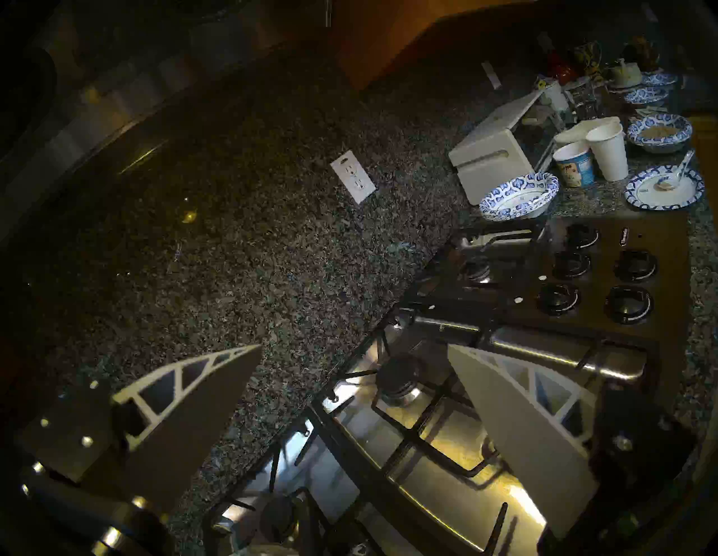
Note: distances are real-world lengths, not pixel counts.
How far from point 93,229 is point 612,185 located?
3.321 feet

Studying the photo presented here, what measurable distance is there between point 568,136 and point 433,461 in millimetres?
791

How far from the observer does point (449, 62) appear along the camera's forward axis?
0.80 metres

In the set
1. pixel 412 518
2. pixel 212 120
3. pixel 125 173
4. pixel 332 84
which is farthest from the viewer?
pixel 332 84

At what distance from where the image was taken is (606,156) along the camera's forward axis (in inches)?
18.55

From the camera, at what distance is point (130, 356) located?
1.385ft

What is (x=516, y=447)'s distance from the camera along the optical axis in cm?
7.0

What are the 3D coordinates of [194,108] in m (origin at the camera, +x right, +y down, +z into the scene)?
(-0.293, -0.305, 0.446)

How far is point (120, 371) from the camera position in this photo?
412mm

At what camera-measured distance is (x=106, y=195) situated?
1.286ft

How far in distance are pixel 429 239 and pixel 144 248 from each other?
666 millimetres

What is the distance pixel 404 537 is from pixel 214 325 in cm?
44.5

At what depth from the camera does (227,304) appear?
506mm

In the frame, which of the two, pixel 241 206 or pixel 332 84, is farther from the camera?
pixel 332 84

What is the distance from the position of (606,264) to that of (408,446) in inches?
15.85

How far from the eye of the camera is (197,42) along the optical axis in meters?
0.37

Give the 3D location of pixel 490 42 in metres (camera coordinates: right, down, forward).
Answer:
(0.561, -0.959, 0.936)

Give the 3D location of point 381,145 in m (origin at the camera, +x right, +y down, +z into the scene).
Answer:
(0.068, -0.329, 0.672)

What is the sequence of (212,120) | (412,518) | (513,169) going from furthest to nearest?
1. (513,169)
2. (212,120)
3. (412,518)

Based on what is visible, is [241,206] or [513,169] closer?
[241,206]

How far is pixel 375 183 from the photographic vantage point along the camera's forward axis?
667 millimetres

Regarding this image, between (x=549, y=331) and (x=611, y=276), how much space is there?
0.13 meters
